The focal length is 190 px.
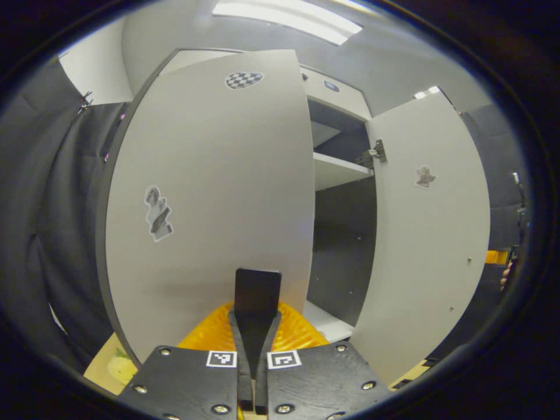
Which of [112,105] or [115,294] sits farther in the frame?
[112,105]

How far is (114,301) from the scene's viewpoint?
11.3 centimetres

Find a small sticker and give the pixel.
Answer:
(424, 175)

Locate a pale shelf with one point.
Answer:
(339, 171)

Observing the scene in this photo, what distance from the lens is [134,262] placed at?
12.9 centimetres

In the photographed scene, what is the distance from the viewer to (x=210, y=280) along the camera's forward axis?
157mm

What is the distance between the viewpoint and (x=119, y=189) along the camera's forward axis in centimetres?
12.6

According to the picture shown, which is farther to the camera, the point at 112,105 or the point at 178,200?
the point at 112,105

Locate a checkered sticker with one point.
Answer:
[244,79]

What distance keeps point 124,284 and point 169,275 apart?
5.5 centimetres

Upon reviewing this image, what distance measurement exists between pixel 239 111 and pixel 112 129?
847 millimetres

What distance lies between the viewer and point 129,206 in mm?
131

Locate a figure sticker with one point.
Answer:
[158, 214]

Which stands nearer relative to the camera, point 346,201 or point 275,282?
point 275,282

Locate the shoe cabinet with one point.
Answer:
(339, 99)

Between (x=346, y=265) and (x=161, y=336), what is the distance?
415mm

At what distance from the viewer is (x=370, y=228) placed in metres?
0.371

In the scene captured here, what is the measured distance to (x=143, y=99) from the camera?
5.33 inches

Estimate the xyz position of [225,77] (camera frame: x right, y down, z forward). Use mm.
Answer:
(-61, -197, 176)

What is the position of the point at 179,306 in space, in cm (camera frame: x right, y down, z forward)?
(-9.6, 11.1, 14.2)

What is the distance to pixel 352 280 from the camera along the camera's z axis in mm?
393

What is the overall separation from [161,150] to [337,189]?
1.406 feet
